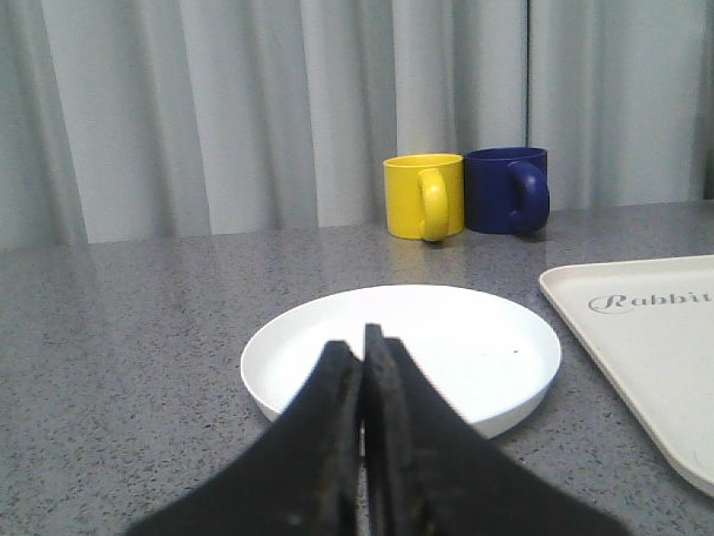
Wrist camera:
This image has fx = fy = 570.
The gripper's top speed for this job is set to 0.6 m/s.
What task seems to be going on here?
The gripper seems to be reaching toward the round white dish, perhaps to pick it up or move it.
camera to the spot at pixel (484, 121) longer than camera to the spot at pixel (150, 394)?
Yes
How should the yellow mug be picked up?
Grip its handle gently and keep it upright.
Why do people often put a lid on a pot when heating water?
A lid keeps heat and steam in, so the water boils sooner.
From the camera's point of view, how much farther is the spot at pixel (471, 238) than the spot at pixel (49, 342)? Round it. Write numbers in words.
Seventeen centimetres
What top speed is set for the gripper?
0.6 m/s.
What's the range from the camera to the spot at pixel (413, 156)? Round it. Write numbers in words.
Sixty-seven centimetres
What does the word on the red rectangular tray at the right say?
The tray is off-white rather than red, and the word on it is "Rabbit".
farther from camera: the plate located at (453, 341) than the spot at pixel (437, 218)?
No
